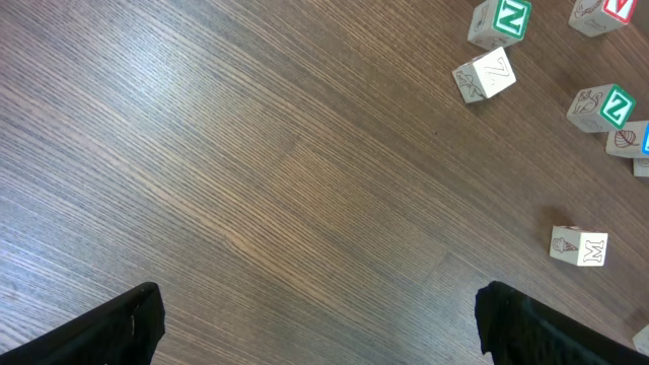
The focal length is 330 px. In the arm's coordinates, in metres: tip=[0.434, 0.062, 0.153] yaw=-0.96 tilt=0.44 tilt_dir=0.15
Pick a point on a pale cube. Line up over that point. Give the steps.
Pale cube: pixel (578, 246)
Spot straight below the gripper: (279, 213)
Offset right in the picture ≈ 0.256 m
Offset up in the picture ≈ -0.032 m
Picture right, in the arm's axes = (cos(yaw), sin(yaw)) = (cos(-0.96), sin(-0.96)) = (0.574, -0.819)
Picture up, in the arm's axes = (-sin(yaw), cos(yaw)) = (0.819, 0.574)
Move = offset right · picture right + offset up · picture up = 0.256 · (0.574, -0.819) + (-0.032) · (0.819, 0.574) = (0.121, -0.228) m
Target = tip + move = (0.434, 0.062) + (0.121, -0.228) = (0.555, -0.166) m
Distance to move = √(0.121² + (-0.228)²) = 0.258 m
Lined up to begin with (within 0.02 m)? 0.258 ≥ 0.02, so no
